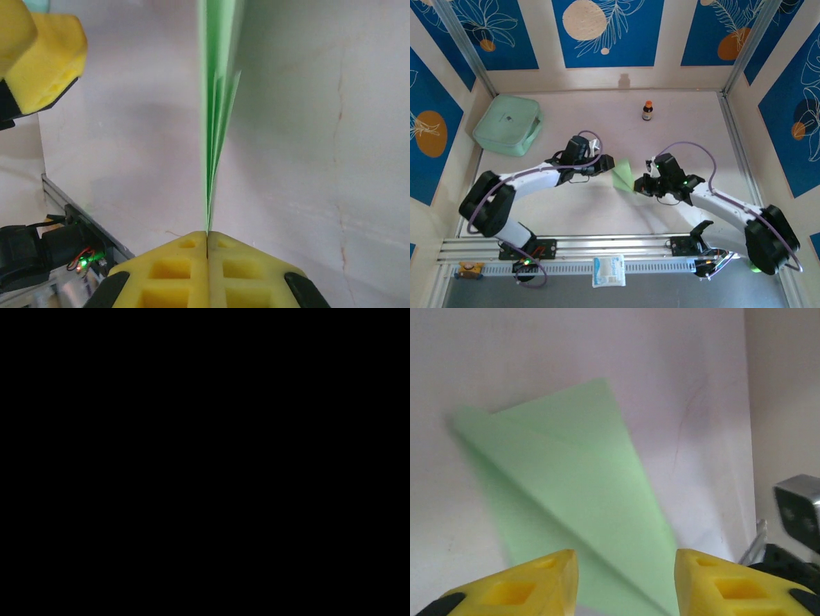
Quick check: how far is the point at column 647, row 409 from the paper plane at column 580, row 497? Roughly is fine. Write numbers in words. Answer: twelve centimetres
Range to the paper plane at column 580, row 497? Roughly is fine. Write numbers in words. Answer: twenty-one centimetres
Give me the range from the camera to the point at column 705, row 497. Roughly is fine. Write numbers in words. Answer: thirty-eight centimetres
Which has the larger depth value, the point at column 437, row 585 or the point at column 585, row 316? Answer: the point at column 585, row 316
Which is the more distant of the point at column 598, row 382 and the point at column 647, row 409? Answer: the point at column 647, row 409
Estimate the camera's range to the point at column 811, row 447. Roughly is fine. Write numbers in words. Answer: fifty-five centimetres
